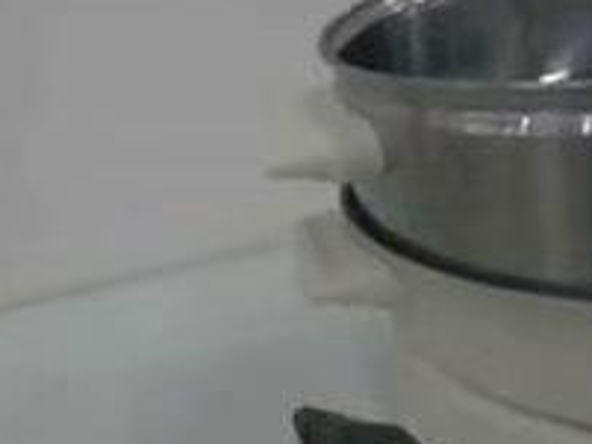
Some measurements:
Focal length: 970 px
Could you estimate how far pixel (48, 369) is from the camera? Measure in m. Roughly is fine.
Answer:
0.66 meters
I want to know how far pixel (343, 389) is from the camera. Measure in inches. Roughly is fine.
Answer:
23 inches
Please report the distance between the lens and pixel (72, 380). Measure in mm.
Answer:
642 millimeters
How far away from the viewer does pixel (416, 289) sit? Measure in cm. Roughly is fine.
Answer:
41 centimeters
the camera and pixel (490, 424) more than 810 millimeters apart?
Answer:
no
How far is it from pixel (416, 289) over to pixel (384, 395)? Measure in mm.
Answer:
184 millimeters
